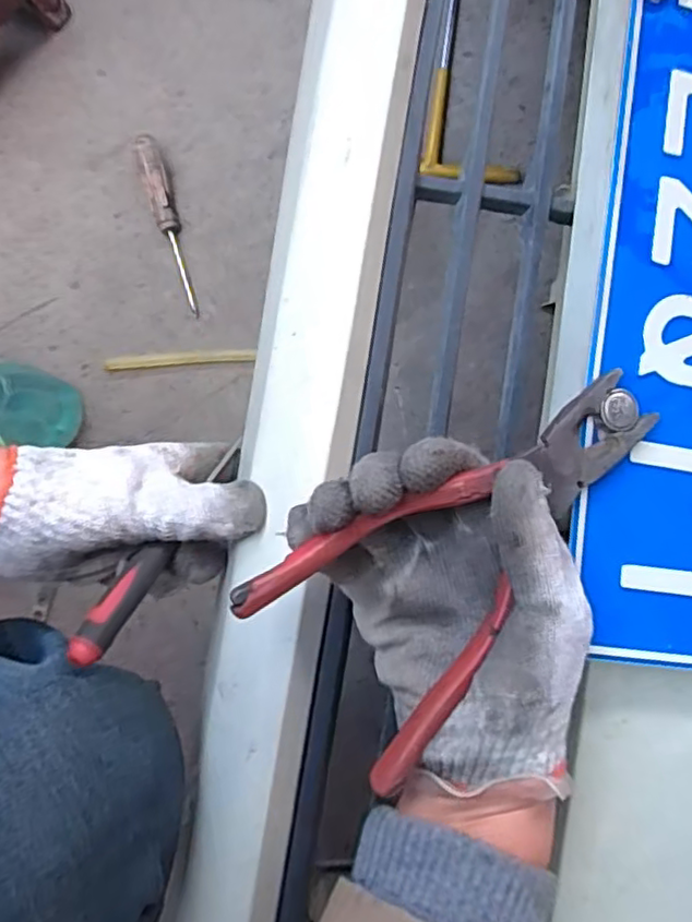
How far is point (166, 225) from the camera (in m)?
0.696
